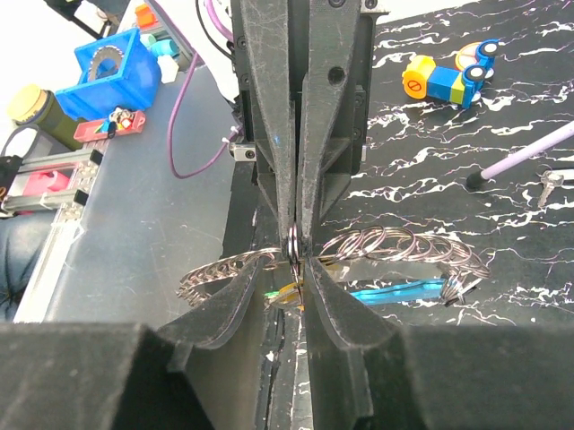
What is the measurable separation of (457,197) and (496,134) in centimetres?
11.6

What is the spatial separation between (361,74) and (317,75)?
4.6 centimetres

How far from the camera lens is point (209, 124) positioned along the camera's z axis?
752 millimetres

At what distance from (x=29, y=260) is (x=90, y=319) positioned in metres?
0.319

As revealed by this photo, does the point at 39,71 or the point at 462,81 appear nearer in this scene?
the point at 462,81

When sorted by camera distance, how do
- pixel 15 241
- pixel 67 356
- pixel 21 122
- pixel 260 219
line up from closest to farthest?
pixel 67 356, pixel 260 219, pixel 15 241, pixel 21 122

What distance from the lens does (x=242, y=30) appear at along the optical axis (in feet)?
0.570

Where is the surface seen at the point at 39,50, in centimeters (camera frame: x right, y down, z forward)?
(-155.0, -104.9, 216.9)

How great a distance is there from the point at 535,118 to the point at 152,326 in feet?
2.238

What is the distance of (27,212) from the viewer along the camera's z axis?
0.873 m

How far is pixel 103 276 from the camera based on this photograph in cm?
68.3

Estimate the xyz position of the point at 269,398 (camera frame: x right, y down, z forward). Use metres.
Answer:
(-0.025, 0.249, 0.484)

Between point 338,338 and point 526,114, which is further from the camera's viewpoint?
point 526,114

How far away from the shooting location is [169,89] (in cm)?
85.5

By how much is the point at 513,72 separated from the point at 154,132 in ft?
2.336

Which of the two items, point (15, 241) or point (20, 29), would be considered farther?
point (20, 29)

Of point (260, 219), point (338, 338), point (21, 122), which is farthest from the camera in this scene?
point (21, 122)

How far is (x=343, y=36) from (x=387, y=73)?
0.538 meters

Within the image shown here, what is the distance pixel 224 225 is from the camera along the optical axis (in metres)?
0.627

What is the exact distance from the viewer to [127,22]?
1.007m

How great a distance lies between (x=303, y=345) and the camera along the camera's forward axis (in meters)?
0.491

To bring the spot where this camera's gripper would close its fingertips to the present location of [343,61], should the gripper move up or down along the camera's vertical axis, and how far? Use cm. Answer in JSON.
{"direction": "up", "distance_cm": 9.0}

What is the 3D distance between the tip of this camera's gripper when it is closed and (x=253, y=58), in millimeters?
95

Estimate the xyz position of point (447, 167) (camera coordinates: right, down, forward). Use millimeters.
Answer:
(238, -77, 522)

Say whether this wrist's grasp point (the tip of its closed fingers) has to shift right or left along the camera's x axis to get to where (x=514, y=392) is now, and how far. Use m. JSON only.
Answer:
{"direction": "right", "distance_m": 0.021}

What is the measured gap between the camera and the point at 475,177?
0.482 m

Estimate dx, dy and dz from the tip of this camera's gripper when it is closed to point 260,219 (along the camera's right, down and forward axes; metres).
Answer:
(-0.045, -0.017, 0.454)
